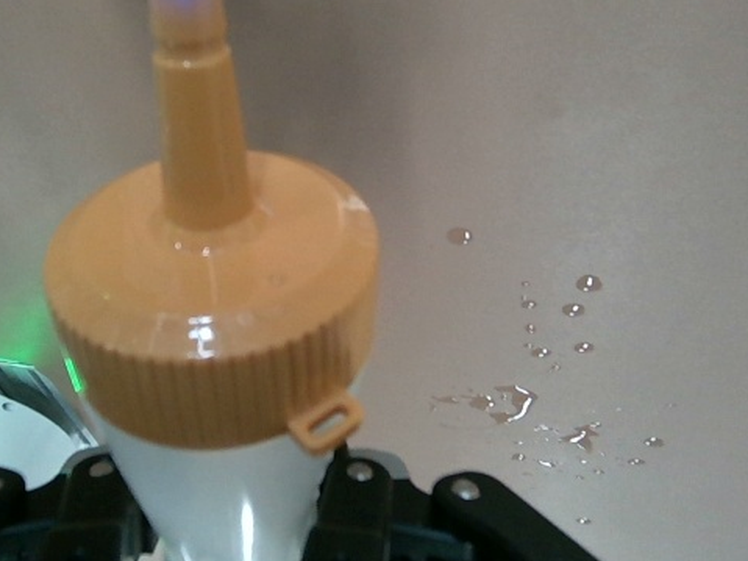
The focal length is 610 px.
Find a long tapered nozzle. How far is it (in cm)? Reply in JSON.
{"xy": [206, 177], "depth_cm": 7.9}
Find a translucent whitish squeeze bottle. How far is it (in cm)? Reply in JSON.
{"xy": [210, 282], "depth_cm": 7.8}
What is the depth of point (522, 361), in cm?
37.9
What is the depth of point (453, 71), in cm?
25.6
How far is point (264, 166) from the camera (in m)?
0.096
